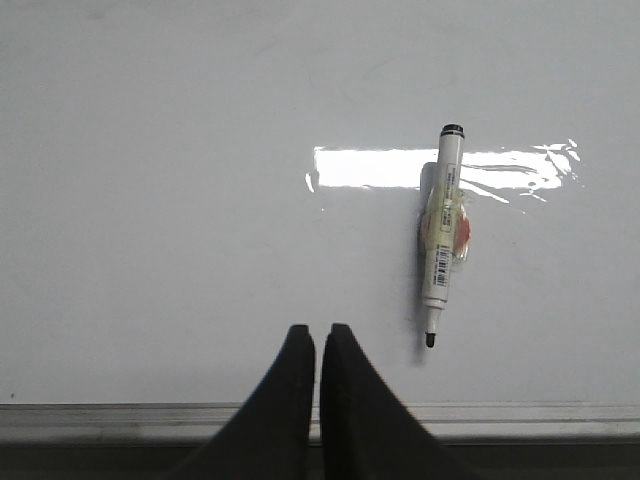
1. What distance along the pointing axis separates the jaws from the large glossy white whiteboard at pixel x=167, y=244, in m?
The large glossy white whiteboard at pixel x=167, y=244 is 0.180 m ahead.
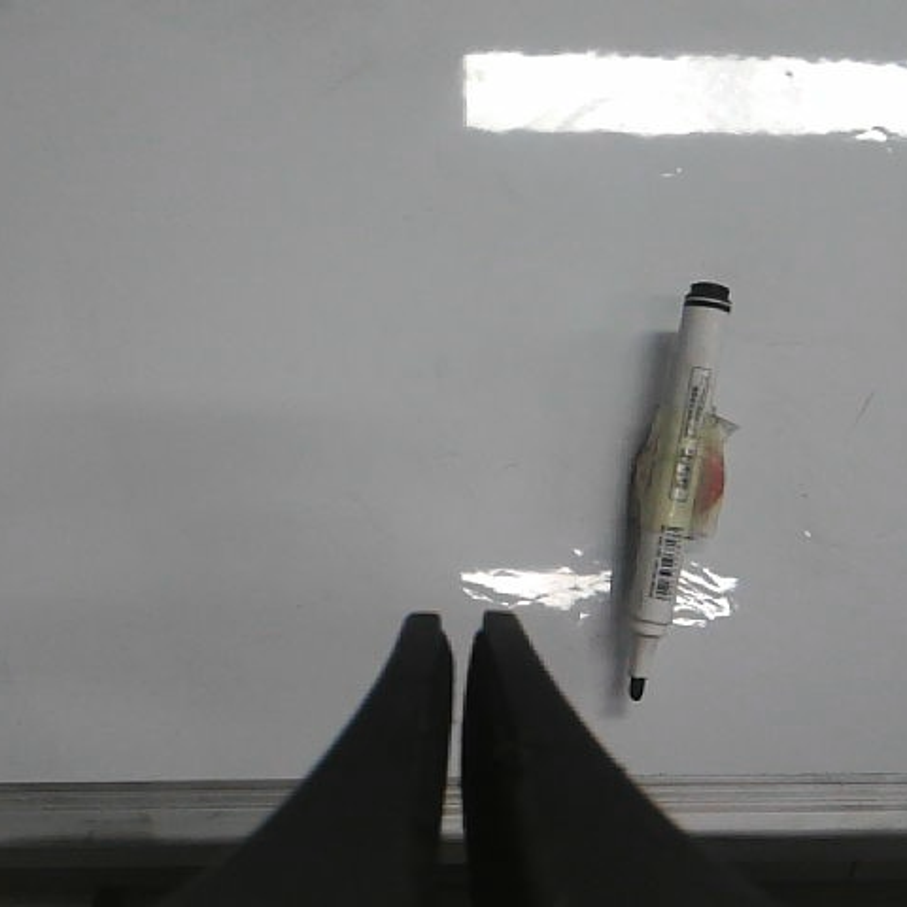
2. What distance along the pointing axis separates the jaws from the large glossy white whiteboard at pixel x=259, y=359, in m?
The large glossy white whiteboard at pixel x=259, y=359 is 0.213 m ahead.
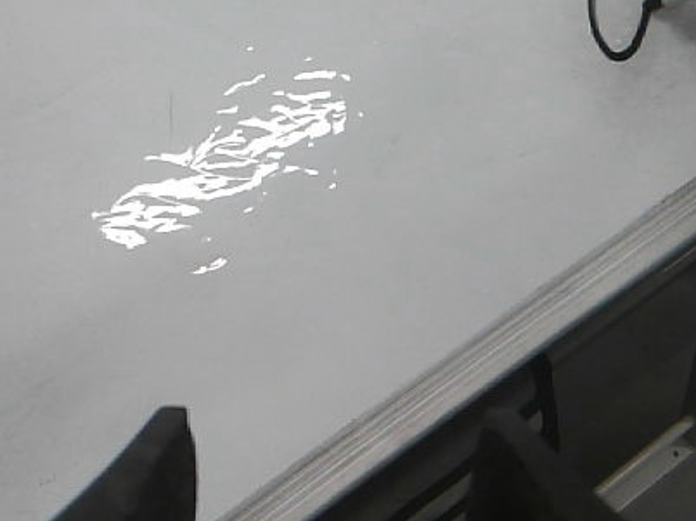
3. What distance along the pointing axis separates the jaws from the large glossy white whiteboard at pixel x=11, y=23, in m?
The large glossy white whiteboard at pixel x=11, y=23 is 0.171 m ahead.
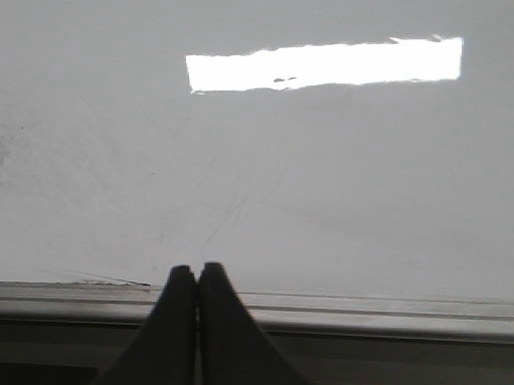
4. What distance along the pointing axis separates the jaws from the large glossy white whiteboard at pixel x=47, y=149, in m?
The large glossy white whiteboard at pixel x=47, y=149 is 0.218 m ahead.
